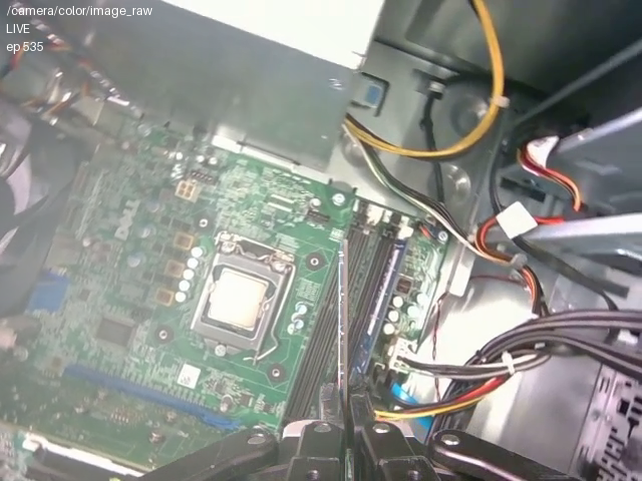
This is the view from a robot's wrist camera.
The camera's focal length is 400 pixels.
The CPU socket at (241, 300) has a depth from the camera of 9.8 in.
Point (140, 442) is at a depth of 7.7 in.
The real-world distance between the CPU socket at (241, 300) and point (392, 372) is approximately 4.1 in.
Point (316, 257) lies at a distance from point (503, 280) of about 5.3 in.
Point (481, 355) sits 8.6 in from the camera.
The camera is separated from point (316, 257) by 10.1 in.
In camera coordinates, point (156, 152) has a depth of 10.0 in.
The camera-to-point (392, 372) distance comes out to 9.6 in.
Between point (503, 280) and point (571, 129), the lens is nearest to point (571, 129).
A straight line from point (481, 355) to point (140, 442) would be 7.2 in long.
